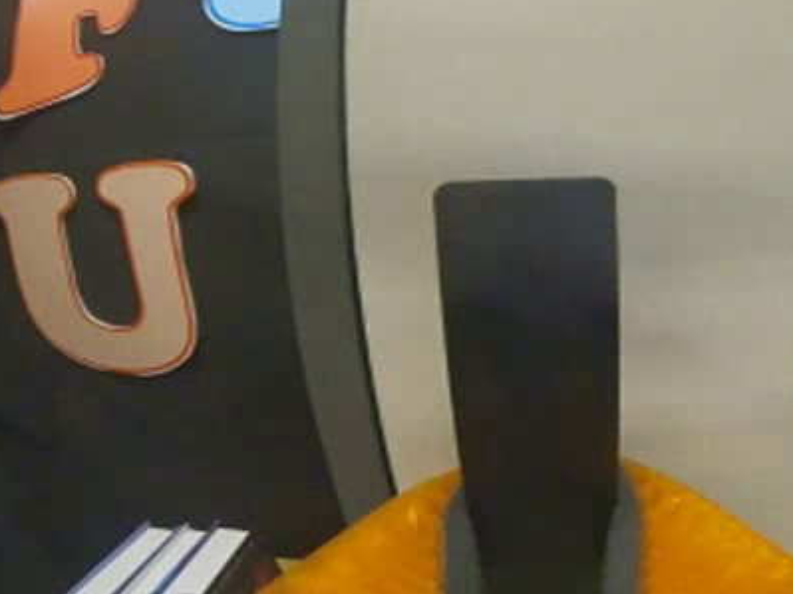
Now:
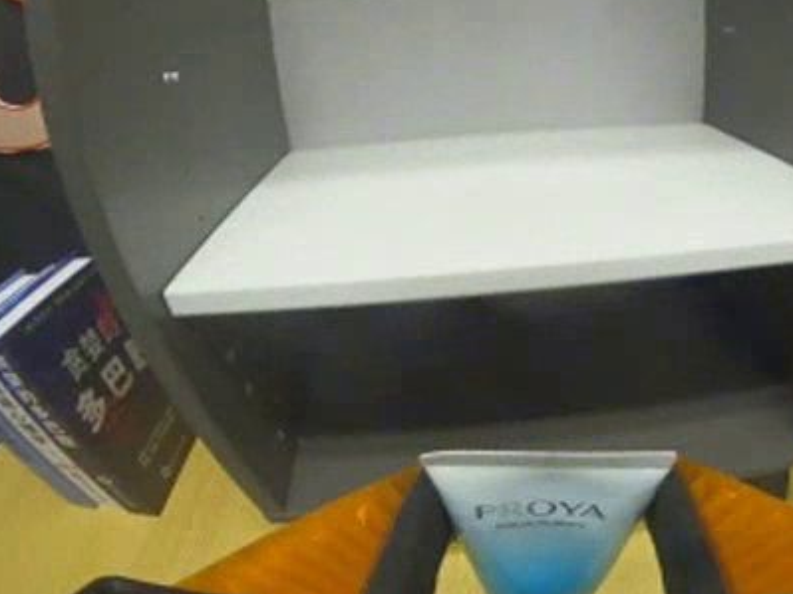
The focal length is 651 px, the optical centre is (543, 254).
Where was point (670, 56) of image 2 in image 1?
out of view
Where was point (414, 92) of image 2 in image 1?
hidden
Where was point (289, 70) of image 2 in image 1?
hidden
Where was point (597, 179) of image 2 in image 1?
out of view
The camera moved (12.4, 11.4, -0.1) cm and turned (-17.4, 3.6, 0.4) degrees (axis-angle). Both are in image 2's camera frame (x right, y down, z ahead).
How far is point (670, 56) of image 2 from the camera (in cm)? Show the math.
Same point in image 1: out of view, so can't triangulate
Depth: about 54.9 cm
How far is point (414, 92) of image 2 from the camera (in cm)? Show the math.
Same point in image 1: hidden, so can't triangulate
Depth: about 53.2 cm
